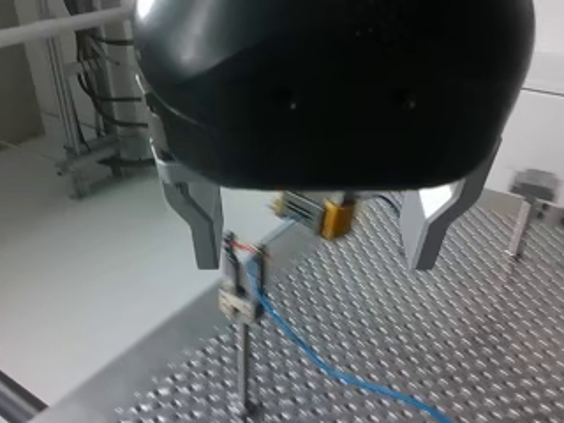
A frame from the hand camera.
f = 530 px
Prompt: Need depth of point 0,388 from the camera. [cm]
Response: 48.3 cm

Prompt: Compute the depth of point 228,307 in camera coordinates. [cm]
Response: 37.8 cm

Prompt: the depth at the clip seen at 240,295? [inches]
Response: 14.6 in

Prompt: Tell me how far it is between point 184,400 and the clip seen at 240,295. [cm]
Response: 13.6 cm

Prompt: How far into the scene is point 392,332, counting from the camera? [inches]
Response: 20.6 in

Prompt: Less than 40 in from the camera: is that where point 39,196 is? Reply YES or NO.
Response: NO

